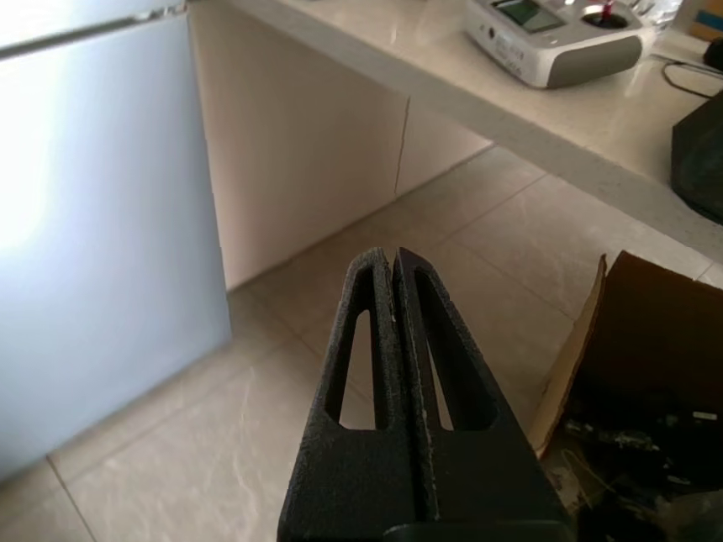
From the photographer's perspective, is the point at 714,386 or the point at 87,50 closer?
the point at 87,50

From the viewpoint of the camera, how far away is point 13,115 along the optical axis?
723 mm

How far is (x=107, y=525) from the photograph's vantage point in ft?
3.494

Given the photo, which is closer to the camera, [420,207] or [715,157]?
[715,157]

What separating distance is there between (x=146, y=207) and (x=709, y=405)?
1.266 m

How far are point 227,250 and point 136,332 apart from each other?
29.8 cm

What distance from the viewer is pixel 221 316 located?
1282 mm

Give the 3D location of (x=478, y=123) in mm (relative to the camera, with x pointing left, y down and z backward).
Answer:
(-127, -160, -597)

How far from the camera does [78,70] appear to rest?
755mm

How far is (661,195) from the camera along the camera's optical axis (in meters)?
0.497

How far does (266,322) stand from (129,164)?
0.650 metres

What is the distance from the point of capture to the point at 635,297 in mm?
1177

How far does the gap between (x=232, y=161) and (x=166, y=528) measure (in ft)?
2.509

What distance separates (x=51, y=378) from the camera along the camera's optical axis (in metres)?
1.017

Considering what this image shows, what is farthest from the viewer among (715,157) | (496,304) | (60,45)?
(496,304)

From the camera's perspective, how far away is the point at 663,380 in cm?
125.3

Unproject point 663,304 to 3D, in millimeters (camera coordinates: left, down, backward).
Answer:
(-634, 71, -1155)
